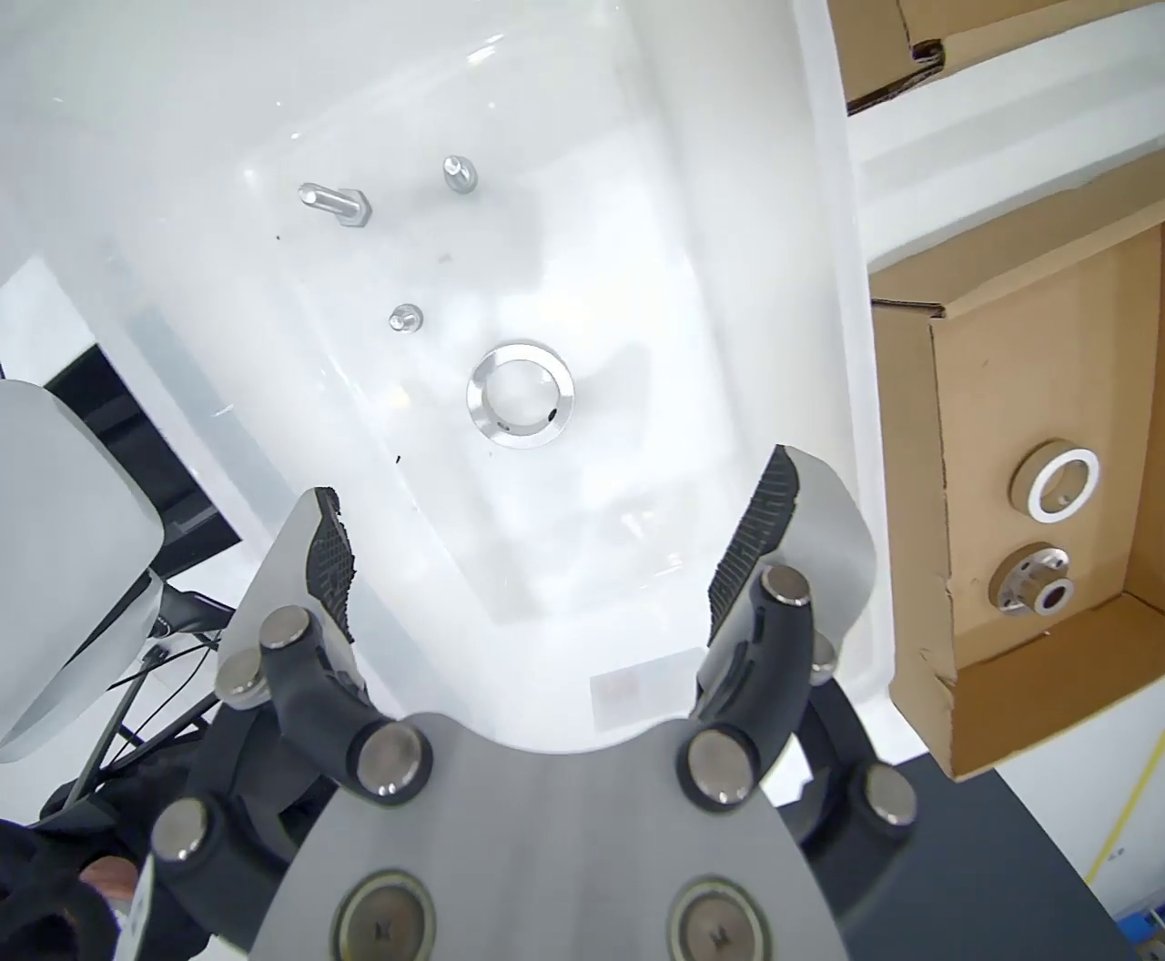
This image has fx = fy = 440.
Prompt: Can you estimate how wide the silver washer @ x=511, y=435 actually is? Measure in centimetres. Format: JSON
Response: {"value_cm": 5.2}

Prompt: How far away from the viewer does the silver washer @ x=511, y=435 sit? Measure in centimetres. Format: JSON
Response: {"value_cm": 22.3}

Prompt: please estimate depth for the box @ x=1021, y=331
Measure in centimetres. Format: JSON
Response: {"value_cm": 21.0}

